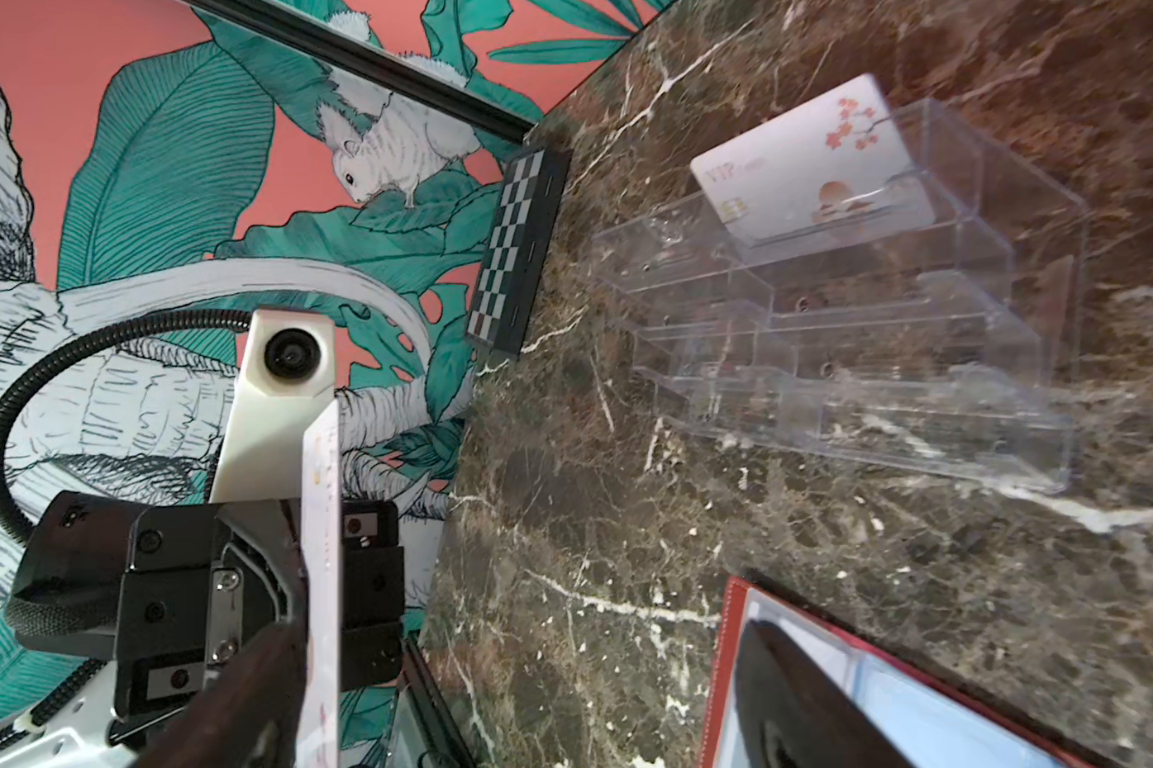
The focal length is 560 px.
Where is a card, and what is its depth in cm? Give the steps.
Position in the image: (804, 173)
Endpoints: (726, 226), (904, 145)
Span in the image = √((904 − 726)² + (226 − 145)²) = 196 px
Actual span ≈ 8.0 cm
Distance from the camera = focal length × actual span / span in the image = 560 × 8.0 / 196 = 22.9 cm
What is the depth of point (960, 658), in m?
0.214
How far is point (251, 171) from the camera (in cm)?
73.6
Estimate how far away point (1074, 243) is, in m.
0.212
